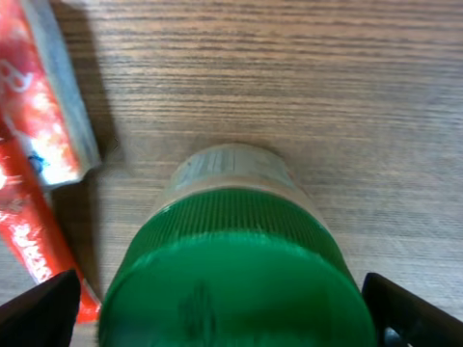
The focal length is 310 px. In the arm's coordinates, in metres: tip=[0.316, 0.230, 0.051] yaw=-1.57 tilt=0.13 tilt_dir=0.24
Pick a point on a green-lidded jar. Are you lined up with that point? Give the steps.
Green-lidded jar: at (234, 279)
Spot straight below the gripper: (224, 207)
Error right in the picture: about 0.004 m
Error up in the picture: about 0.019 m, ignoring height (the point only appears below the landing spot because of the viewpoint)
Picture right, in the arm's axes = (cos(yaw), sin(yaw)) = (cos(-1.57), sin(-1.57)) = (0.001, -1.000)
Picture up, in the arm's axes = (-sin(yaw), cos(yaw)) = (1.000, 0.001)
Move = error right * picture right + error up * picture up = 0.004 * (0.001, -1.000) + 0.019 * (1.000, 0.001) = (0.019, -0.004) m
Target = tip + move = (0.316, 0.230) + (0.019, -0.004) = (0.335, 0.226) m
Distance to move = sqrt(0.019^2 + (-0.004)^2) = 0.019 m
Lined up (within 0.02 m)? 0.019 < 0.02, so yes
